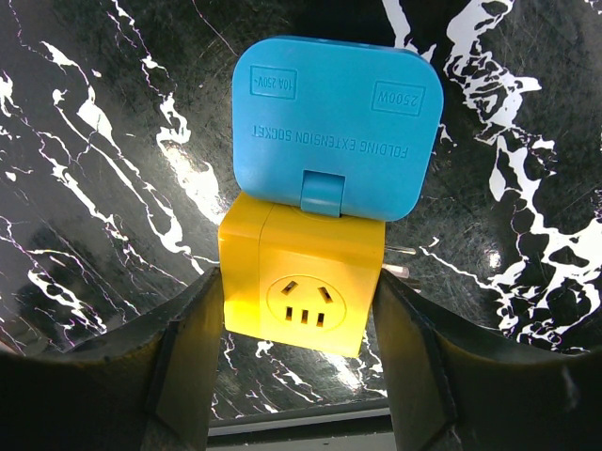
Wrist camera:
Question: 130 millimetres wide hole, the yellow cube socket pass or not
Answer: yes

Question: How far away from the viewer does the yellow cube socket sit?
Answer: Its depth is about 130 millimetres.

